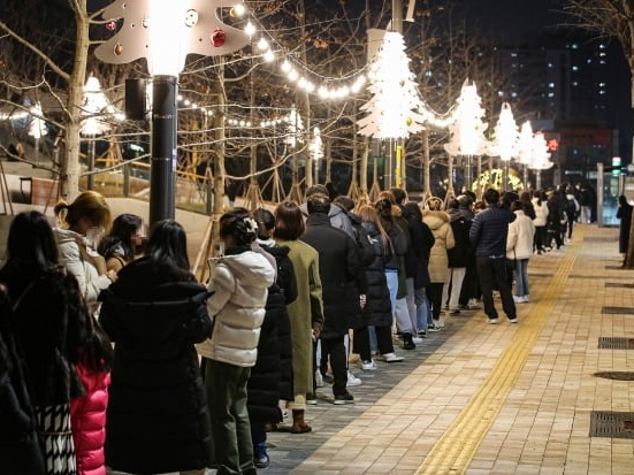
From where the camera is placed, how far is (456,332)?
18553 mm

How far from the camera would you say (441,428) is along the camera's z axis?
1084 cm

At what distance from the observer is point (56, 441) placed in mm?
6339

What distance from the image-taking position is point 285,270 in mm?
9431

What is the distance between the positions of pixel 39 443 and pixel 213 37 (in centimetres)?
484

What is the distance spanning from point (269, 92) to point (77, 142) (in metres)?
19.0

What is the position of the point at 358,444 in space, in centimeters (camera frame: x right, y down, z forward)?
(33, 165, 1012)

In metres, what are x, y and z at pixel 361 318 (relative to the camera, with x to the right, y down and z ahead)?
(0.45, 0.80, 12.69)

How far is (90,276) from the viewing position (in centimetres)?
799

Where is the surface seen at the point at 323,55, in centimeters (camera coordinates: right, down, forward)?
(22, -585, 4094)

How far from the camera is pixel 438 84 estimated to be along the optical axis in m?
55.3

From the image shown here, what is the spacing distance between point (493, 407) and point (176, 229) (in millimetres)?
5452

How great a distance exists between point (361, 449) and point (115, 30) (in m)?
5.04

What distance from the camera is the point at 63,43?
49206mm

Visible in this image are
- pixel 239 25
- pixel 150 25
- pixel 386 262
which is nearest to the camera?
pixel 150 25

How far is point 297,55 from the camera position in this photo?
70.5ft

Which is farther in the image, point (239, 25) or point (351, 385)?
point (239, 25)

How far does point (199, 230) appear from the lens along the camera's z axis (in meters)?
40.5

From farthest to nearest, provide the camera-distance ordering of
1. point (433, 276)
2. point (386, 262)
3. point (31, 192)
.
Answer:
point (31, 192)
point (433, 276)
point (386, 262)

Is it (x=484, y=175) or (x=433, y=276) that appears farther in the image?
(x=484, y=175)

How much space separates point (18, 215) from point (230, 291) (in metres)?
2.38

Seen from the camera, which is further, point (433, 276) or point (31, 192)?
point (31, 192)

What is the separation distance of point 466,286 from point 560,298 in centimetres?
345
